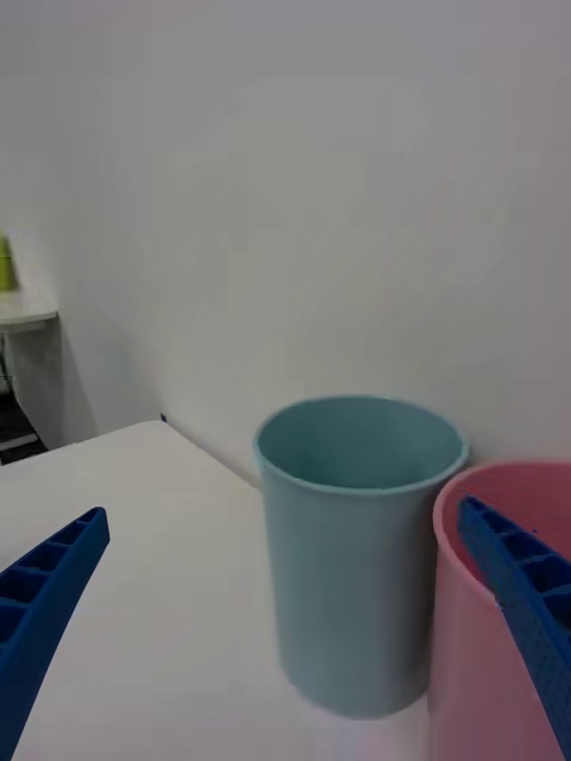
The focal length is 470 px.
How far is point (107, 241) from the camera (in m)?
0.947
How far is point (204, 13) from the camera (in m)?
0.527
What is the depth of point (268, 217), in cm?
52.9
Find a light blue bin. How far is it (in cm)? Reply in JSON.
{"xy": [351, 571], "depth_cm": 32.2}
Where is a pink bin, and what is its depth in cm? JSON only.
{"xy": [475, 665], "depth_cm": 23.7}
